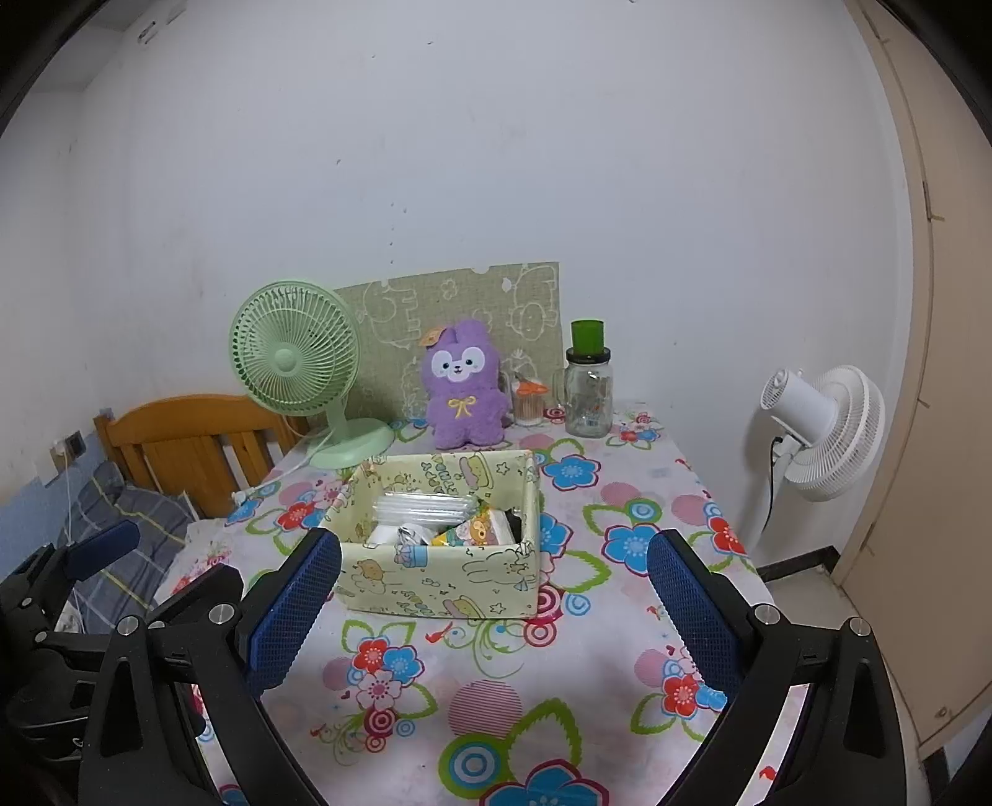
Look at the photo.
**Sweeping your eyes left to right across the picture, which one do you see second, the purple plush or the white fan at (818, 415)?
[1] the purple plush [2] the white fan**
[2]

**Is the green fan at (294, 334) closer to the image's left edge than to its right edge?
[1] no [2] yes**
[2]

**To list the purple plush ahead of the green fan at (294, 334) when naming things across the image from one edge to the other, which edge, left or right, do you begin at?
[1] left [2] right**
[2]

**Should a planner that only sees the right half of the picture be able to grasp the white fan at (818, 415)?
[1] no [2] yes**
[2]

